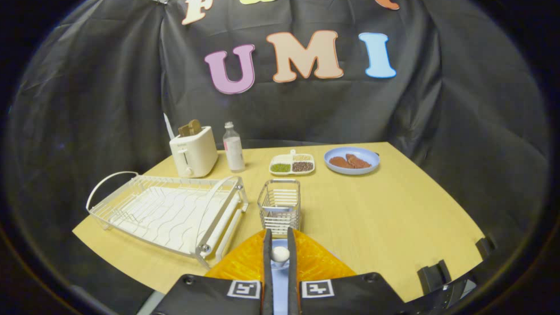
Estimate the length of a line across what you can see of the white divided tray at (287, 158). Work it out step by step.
Real size ≈ 15.8 cm
Opposite edges: (270, 163), (314, 161)
Apparent size = √((314 - 270)² + (163 - 161)²) = 44 px
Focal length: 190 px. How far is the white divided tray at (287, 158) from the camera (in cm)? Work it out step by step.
Distance from the camera = focal length × real size / apparent size = 190 × 15.8 / 44 = 68.2 cm
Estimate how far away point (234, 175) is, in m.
0.645
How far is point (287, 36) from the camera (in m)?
0.738
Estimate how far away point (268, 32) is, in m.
0.747
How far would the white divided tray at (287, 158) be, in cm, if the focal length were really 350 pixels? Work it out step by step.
Distance from the camera = focal length × real size / apparent size = 350 × 15.8 / 44 = 125.7 cm
